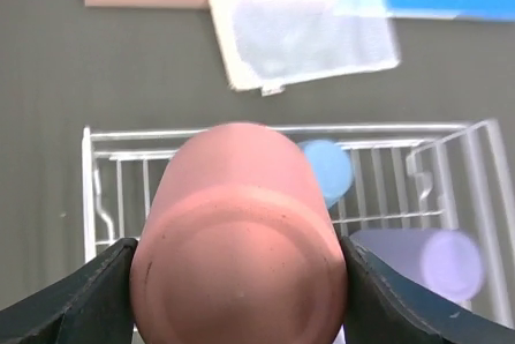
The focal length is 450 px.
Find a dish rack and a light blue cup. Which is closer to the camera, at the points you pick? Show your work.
Dish rack: at (423, 173), depth ≈ 58.3 cm
Light blue cup: at (331, 164), depth ≈ 38.7 cm
Compare the depths: 38.7 < 58.3
Answer: light blue cup
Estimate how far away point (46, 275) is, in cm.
45.4
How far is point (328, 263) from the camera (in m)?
0.119
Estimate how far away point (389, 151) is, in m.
0.579
